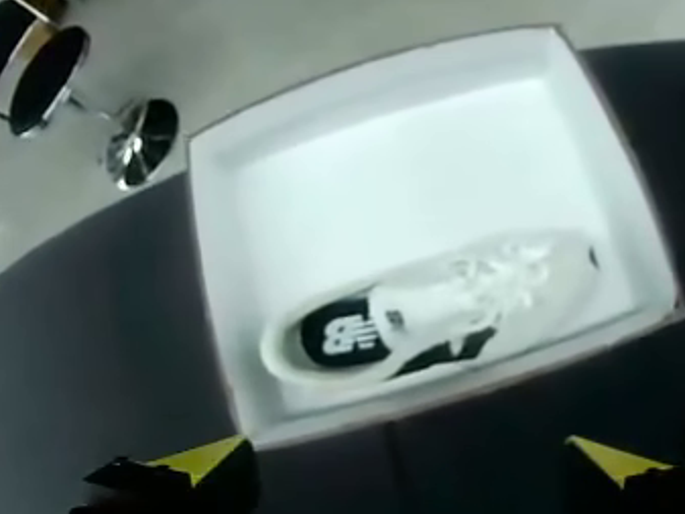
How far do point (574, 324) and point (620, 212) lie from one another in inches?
4.60

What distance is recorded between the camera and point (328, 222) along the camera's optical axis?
43.8cm

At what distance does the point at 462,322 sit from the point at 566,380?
5.75 inches

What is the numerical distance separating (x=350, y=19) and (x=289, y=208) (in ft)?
4.205

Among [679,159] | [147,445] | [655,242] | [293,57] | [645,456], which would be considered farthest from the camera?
[293,57]

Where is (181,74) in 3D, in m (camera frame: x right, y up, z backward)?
(-0.683, 0.749, -1.576)

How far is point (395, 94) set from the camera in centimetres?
41.2

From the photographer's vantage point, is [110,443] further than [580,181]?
Yes

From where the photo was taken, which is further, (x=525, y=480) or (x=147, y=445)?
(x=147, y=445)

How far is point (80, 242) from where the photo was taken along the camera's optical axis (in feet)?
1.766

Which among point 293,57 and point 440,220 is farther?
point 293,57

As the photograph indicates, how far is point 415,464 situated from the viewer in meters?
0.378

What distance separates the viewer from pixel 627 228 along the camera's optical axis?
1.077 feet

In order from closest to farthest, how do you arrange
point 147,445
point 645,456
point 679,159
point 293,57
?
point 645,456 → point 679,159 → point 147,445 → point 293,57

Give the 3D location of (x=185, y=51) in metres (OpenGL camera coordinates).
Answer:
(-0.694, 0.869, -1.603)

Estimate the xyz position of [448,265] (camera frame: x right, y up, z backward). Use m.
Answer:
(0.081, -0.006, -0.322)

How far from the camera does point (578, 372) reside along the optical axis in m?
0.355

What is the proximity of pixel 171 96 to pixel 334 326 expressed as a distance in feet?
5.078

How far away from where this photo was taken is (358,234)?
1.406ft

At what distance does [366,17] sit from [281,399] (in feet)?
4.712

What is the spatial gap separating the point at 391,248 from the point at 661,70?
40.8cm

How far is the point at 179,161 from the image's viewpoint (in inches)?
58.16

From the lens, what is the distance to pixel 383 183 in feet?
1.418
